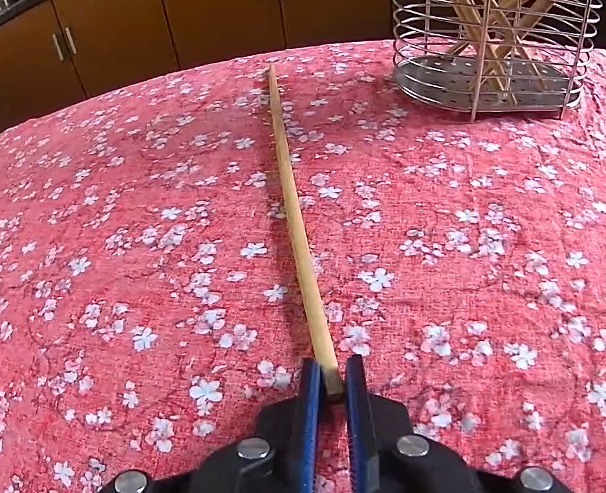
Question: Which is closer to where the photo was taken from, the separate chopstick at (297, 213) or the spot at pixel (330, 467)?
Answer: The spot at pixel (330, 467).

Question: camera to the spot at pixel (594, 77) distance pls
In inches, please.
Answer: 10.7 in.

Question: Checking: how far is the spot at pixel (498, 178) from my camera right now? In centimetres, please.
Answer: 18.2 cm.

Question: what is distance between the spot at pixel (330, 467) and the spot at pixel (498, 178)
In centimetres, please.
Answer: 15.5 cm.

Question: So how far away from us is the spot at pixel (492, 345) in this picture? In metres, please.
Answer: 0.126 m.

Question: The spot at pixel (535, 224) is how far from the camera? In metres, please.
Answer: 0.160 m.

